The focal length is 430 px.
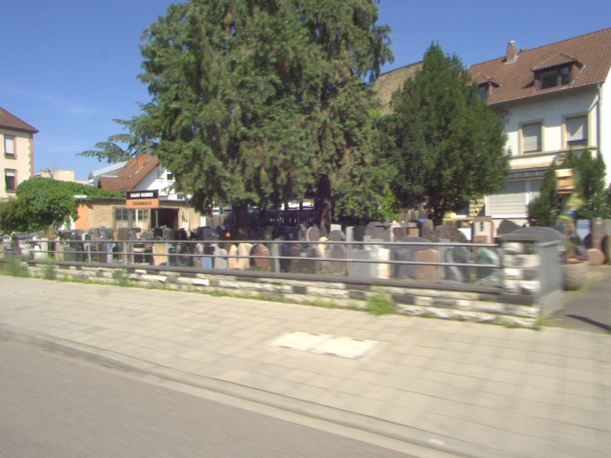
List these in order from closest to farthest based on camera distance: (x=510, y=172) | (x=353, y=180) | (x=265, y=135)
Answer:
(x=265, y=135)
(x=353, y=180)
(x=510, y=172)

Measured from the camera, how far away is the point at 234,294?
8.08 m

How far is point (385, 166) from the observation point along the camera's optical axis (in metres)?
17.1

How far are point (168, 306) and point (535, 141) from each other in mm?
23471

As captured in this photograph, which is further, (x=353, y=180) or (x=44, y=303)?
(x=353, y=180)

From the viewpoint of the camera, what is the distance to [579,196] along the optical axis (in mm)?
14500

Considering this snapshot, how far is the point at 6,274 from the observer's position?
1296 centimetres

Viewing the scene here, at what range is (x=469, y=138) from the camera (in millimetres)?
16528

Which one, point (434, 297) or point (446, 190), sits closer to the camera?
point (434, 297)

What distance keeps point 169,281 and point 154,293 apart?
424 millimetres

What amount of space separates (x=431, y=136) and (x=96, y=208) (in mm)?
26165

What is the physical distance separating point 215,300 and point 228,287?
414mm

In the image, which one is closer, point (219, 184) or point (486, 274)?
point (486, 274)

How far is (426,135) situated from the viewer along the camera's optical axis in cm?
1737

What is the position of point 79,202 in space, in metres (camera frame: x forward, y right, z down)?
(31.96, -16.66, -1.89)

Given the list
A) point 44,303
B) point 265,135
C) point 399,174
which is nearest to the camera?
point 44,303

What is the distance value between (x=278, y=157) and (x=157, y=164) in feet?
14.4

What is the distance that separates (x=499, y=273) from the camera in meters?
5.89

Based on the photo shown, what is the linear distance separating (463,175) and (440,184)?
3.12ft

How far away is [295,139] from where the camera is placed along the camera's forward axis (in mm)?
14966

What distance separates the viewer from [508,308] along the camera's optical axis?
19.7 feet

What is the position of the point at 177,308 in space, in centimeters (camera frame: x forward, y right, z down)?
(739, -219, 132)

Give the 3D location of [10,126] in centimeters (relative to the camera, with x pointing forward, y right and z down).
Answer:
(4423, -3003, -1005)
